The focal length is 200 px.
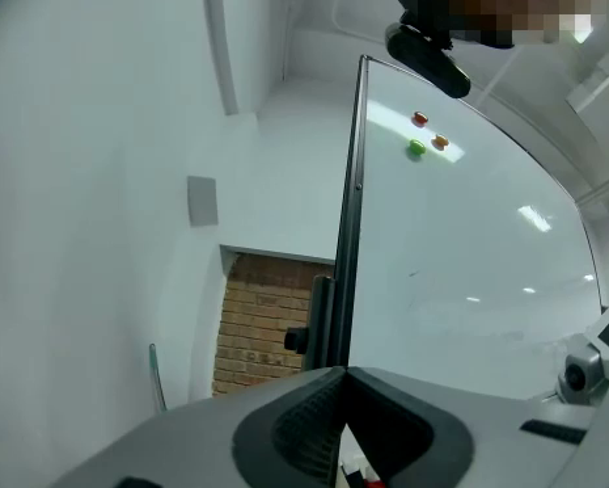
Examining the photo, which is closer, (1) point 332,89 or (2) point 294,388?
(2) point 294,388

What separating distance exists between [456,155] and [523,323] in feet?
0.999

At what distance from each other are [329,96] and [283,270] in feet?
4.694

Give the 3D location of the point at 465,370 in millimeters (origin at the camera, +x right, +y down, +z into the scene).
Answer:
(176, 139, 146)

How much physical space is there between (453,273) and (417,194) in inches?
4.34

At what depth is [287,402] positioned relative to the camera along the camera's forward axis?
6.0 centimetres

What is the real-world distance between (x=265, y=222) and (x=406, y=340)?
2.976ft

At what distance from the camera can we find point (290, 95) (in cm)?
142.5

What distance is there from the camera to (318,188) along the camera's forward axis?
42.58 inches

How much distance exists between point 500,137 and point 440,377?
2.154ft

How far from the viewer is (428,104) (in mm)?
337

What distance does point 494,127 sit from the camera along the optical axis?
38.3 centimetres

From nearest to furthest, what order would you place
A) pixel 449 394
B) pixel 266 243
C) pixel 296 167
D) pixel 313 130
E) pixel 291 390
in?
pixel 449 394 → pixel 291 390 → pixel 266 243 → pixel 296 167 → pixel 313 130

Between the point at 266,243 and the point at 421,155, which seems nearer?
the point at 421,155

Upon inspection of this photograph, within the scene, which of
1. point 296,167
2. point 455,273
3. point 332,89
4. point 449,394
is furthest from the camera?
point 332,89

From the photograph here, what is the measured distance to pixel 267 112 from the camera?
4.326 feet

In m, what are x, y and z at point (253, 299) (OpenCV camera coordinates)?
(-0.262, 0.274, 0.974)

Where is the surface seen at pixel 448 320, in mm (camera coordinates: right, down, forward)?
(155, 81, 168)

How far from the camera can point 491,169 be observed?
0.938 ft

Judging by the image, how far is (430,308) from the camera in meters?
0.172

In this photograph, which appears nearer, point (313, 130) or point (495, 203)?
point (495, 203)

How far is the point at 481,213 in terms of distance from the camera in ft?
0.763

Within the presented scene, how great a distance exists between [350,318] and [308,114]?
1528mm
